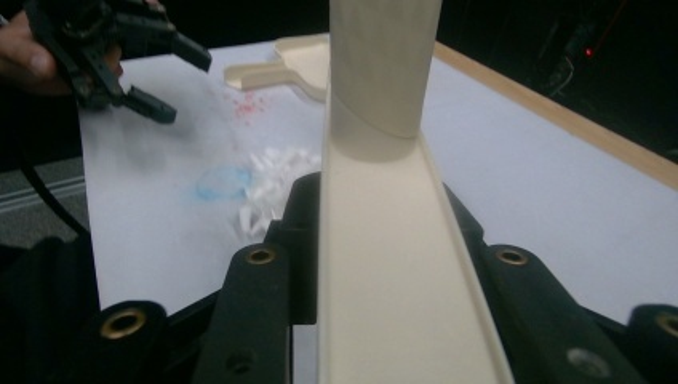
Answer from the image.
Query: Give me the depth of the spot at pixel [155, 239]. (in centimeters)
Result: Depth: 25.9 centimeters.
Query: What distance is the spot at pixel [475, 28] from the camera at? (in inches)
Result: The depth is 58.0 inches.
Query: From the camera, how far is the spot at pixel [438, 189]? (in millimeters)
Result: About 88 millimeters.
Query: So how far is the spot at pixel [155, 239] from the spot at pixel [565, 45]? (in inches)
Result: Estimated: 76.5 inches.
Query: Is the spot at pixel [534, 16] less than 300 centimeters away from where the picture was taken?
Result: Yes.
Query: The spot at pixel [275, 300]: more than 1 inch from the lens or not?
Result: Yes.
